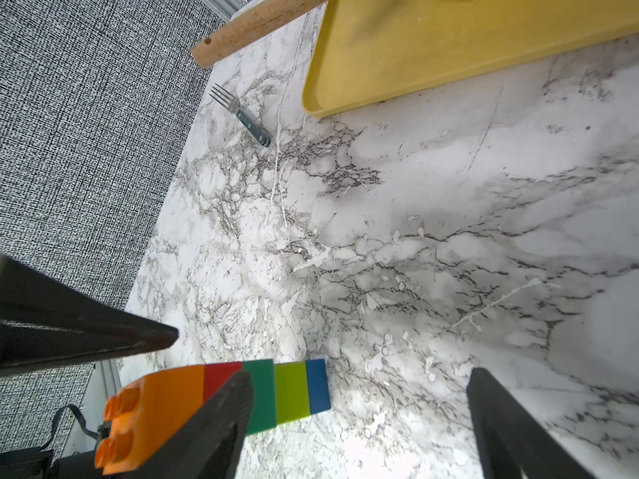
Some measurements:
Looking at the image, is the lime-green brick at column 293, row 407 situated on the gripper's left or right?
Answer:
left
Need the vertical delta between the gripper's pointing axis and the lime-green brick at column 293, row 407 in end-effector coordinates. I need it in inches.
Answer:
3.1 down
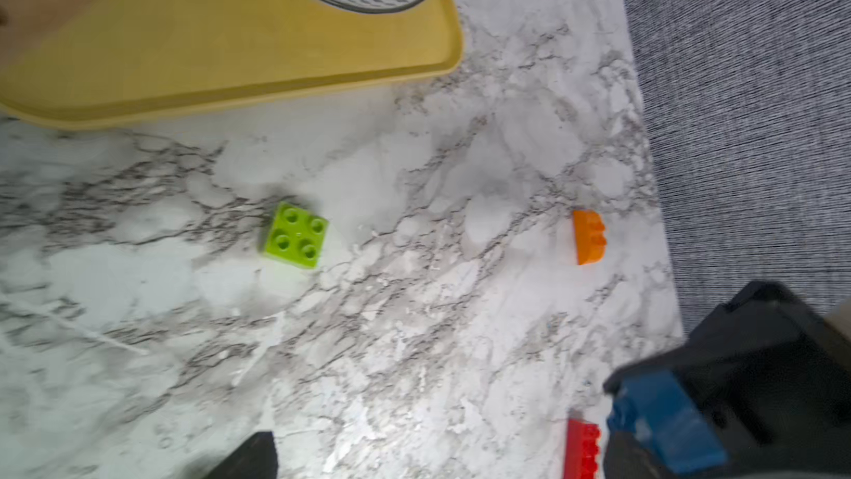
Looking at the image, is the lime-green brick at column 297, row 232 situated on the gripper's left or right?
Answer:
left
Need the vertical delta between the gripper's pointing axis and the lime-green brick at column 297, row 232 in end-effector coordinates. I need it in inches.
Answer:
0.1 up
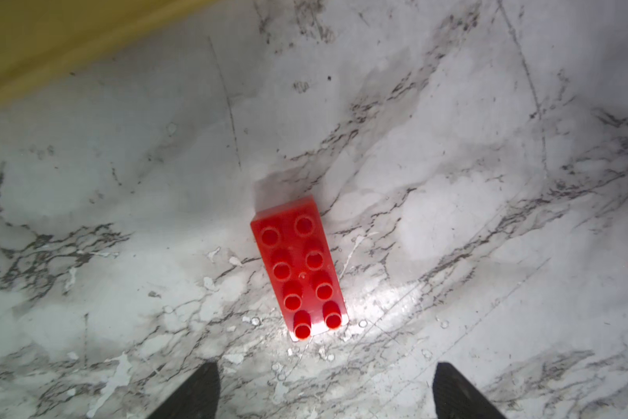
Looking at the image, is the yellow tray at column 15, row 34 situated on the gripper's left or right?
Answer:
left
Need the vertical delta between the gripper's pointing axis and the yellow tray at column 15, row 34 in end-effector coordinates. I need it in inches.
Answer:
4.1 up
